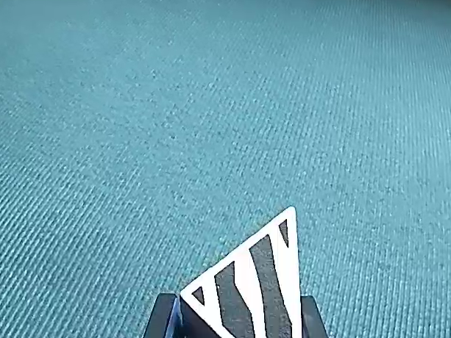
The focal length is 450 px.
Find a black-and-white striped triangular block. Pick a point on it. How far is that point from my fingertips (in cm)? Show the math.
Where the fingertips would meet: at (231, 307), depth: about 13.1 cm
Black-and-white striped triangular block: at (257, 324), depth: about 9.8 cm
Forward = object depth - fingertip depth = 9.8 - 13.1 = -3.3 cm
Right of the fingertips: about 0.6 cm
Down from the fingertips: about -0.5 cm
Total distance = sqrt(forward^2 + right^2 + down^2) = sqrt((-3.3)^2 + 0.6^2 + (-0.5)^2) = 3.4 cm
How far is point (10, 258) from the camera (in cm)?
14.1
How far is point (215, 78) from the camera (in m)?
0.22
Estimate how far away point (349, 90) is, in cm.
22.7
